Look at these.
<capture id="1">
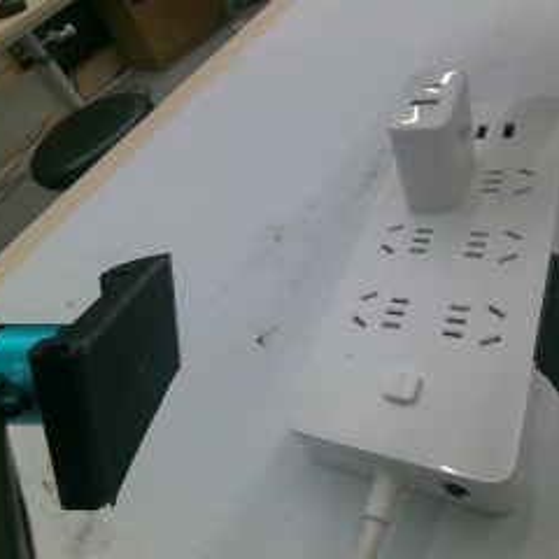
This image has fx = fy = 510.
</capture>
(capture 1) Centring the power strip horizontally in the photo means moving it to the left.
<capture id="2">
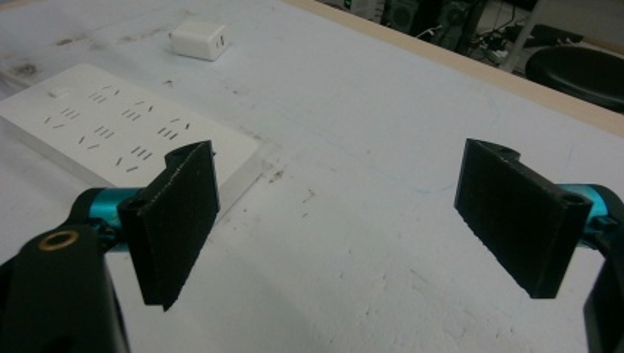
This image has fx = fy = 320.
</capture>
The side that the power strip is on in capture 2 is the left.
